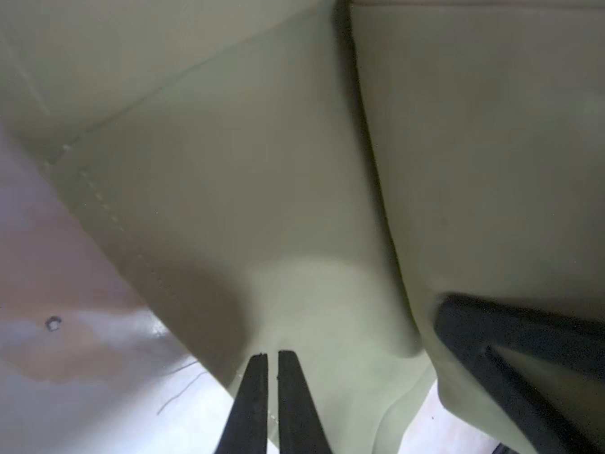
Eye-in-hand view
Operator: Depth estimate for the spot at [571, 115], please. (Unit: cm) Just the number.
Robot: 7.5
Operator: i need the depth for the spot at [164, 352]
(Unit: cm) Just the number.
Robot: 9.4
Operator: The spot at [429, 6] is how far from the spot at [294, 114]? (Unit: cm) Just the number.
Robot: 4.4
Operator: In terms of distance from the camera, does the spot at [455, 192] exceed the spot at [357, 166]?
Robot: no
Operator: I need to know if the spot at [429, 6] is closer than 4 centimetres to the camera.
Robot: no
